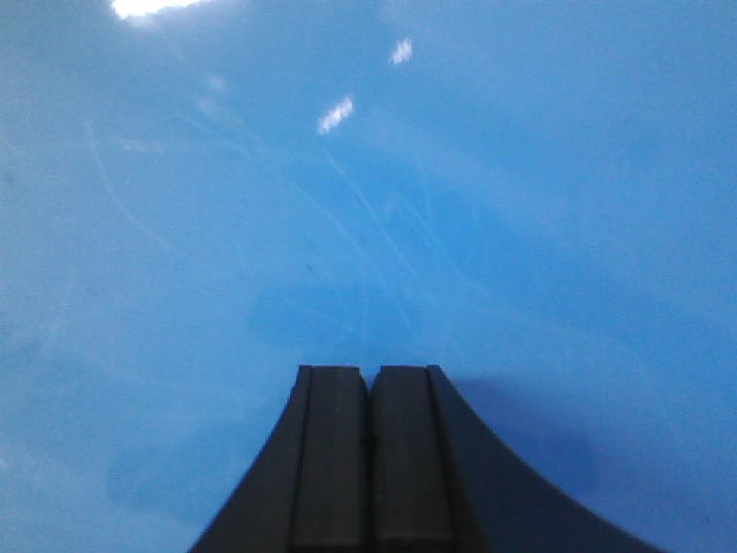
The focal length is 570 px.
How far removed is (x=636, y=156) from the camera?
129 mm

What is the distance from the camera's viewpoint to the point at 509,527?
0.07m

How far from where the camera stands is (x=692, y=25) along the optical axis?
0.418ft

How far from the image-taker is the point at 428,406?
0.317ft

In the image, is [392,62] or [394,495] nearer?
[394,495]

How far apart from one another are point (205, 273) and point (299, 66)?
0.05 metres

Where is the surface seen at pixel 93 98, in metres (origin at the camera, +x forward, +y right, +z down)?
(0.127, -0.061, -0.035)

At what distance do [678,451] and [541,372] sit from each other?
36mm

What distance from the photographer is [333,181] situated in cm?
12.9

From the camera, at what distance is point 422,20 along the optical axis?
0.415ft

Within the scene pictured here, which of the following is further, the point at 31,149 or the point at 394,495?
the point at 31,149

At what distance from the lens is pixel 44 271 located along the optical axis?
13.1cm

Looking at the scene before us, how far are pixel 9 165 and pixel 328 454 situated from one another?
10.0 centimetres

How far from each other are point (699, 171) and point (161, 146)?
4.79 inches

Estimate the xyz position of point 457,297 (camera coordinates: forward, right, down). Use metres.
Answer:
(0.131, 0.021, 0.010)

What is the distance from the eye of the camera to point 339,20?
0.13m

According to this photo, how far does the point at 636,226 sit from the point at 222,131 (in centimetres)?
9.6

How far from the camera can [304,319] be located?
131 millimetres

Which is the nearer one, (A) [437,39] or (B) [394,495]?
(B) [394,495]

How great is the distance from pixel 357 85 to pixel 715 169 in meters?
0.08

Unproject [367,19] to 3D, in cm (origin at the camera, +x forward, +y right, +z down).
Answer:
(12.7, 0.0, -5.3)
